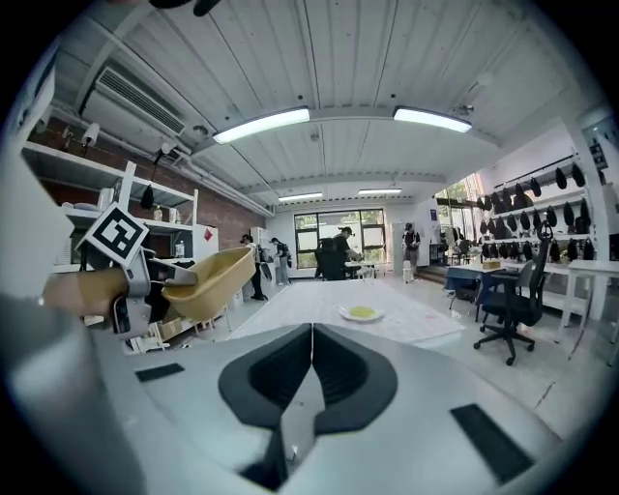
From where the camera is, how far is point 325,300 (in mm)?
678

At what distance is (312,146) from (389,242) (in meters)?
4.010

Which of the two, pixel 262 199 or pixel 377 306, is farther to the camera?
pixel 262 199

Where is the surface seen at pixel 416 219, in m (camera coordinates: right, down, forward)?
(3.855, -1.117, 4.673)

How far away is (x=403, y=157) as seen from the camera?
2.572 m

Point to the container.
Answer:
(209, 281)

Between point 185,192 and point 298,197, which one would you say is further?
point 298,197

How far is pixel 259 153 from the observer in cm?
240.7

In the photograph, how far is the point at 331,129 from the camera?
6.382ft

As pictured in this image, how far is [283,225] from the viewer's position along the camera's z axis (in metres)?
5.143

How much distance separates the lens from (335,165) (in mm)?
3086

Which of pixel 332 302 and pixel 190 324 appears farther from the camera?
pixel 190 324

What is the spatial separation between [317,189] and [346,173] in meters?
1.130

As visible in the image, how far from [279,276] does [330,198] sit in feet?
10.644

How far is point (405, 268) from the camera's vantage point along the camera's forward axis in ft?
11.719

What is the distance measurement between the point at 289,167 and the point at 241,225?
2.190m

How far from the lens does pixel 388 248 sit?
4.903 meters

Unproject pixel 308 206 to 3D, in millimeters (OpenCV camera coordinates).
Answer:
(-136, -1541, 5015)
